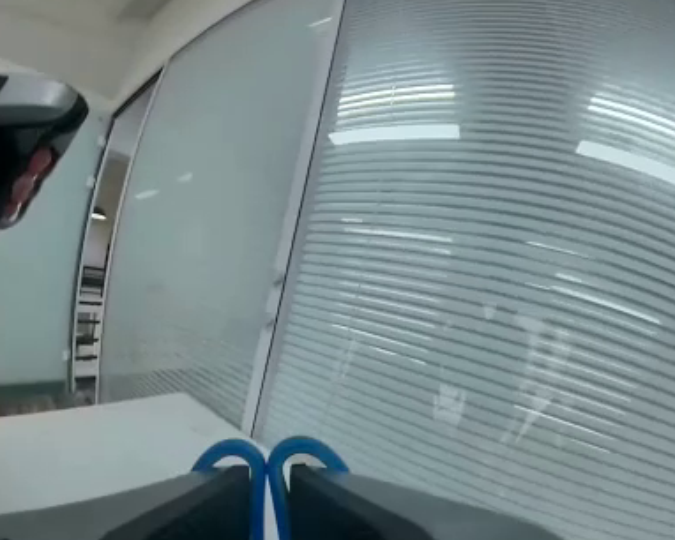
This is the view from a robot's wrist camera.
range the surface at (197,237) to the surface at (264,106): 432 millimetres.
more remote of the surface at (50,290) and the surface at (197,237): The surface at (50,290).
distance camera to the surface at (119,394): 843 millimetres.
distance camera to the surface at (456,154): 507 millimetres.
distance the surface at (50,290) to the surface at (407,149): 2335 millimetres.
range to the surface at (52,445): 214 millimetres.
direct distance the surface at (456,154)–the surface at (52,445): 892 millimetres.
